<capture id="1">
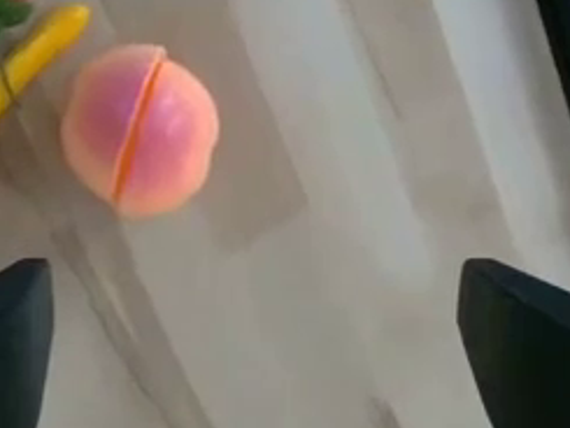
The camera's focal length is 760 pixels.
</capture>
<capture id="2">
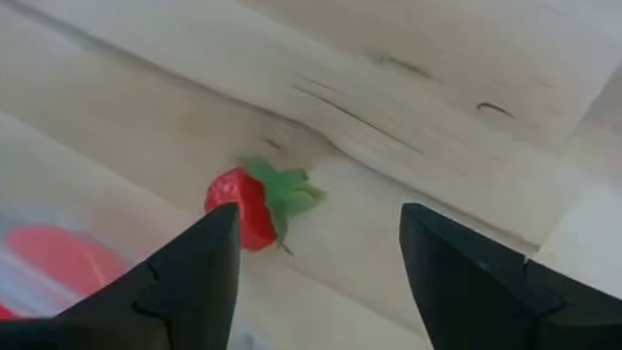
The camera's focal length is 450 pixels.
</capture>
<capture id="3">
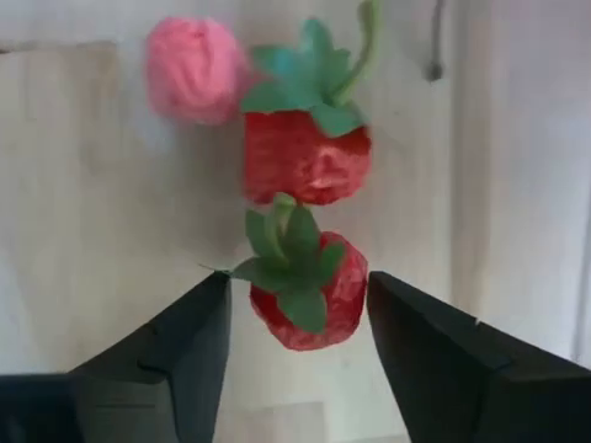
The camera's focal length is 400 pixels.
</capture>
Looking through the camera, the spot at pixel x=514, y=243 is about 13.0 cm away.
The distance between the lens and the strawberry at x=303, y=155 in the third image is 8.3 cm.
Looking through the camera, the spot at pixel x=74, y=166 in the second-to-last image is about 19.9 cm away.
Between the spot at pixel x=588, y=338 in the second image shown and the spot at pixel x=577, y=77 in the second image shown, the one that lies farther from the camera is the spot at pixel x=577, y=77 in the second image shown.
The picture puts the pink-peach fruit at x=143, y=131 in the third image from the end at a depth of 23.0 cm.
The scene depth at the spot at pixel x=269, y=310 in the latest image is 9.6 cm.
